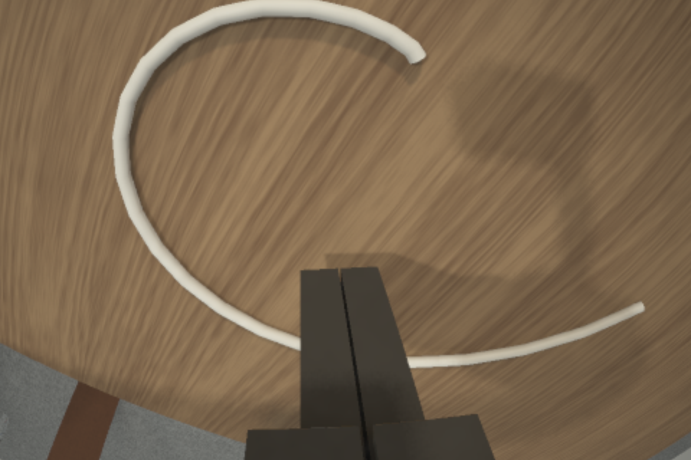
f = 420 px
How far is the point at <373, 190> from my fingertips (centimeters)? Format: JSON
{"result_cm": 4.1}
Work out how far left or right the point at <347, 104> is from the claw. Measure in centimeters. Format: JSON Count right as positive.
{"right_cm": 0.1}
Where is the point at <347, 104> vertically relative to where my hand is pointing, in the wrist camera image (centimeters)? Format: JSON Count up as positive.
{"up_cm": 6.9}
